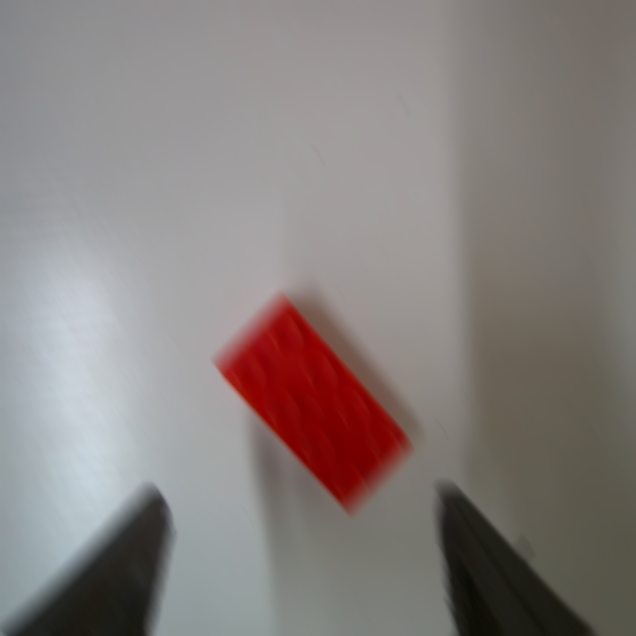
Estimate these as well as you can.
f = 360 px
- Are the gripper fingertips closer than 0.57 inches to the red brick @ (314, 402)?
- no
